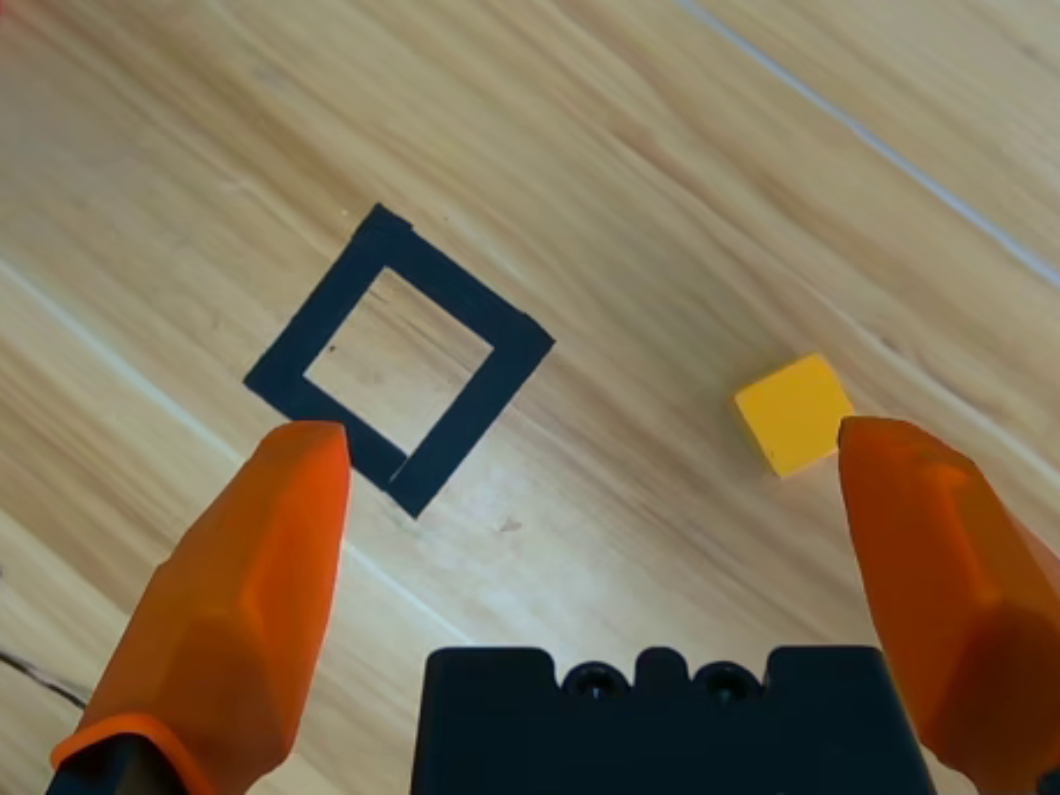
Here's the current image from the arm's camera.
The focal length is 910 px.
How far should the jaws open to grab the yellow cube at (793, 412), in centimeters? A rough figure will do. 4 centimeters
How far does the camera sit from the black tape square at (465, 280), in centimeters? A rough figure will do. 41 centimeters
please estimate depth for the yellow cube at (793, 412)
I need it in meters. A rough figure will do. 0.36 meters
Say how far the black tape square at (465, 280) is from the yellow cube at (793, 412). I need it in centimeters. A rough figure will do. 16 centimeters
